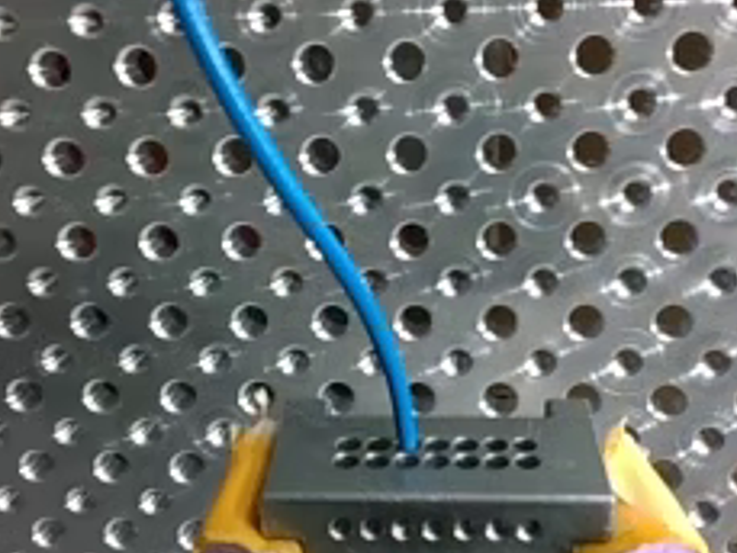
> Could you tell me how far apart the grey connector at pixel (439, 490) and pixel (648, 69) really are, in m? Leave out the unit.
0.127
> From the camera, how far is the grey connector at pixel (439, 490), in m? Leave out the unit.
0.112
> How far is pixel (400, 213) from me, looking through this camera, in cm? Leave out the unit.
22.3
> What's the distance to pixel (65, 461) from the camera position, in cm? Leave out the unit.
25.6
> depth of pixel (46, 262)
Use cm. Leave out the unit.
24.0
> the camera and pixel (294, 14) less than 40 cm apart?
yes
